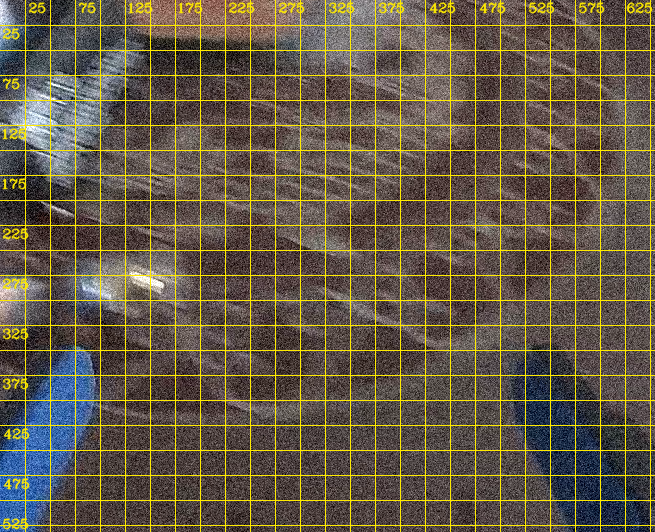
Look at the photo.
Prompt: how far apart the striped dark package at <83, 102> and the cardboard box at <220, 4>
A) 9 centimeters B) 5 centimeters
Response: A

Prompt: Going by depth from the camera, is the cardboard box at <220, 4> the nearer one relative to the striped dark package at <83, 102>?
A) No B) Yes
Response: A

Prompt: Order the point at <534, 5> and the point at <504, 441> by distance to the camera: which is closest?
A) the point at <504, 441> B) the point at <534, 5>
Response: A

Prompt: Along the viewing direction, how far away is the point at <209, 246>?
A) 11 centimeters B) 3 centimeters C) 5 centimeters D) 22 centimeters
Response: D

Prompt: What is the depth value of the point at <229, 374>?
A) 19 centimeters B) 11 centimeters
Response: A

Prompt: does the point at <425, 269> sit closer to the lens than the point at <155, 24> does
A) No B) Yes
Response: B

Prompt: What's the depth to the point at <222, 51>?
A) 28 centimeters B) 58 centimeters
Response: A

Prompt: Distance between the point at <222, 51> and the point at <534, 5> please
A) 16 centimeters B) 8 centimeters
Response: A

